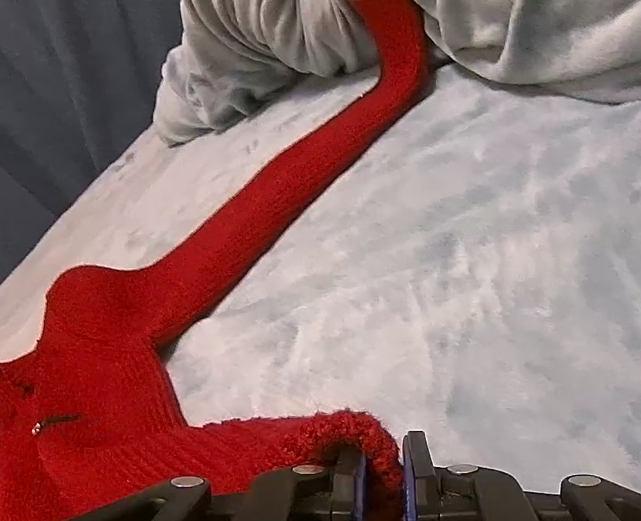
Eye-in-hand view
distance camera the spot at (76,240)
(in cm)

Approximately 98.7 centimetres.

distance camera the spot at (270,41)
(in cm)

Approximately 63.1 centimetres.

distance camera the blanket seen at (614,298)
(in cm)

Approximately 21.0 centimetres.

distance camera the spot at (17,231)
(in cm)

Approximately 126.4 centimetres.

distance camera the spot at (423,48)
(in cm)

Approximately 46.5 centimetres.

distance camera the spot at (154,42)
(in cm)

Approximately 125.8 centimetres.

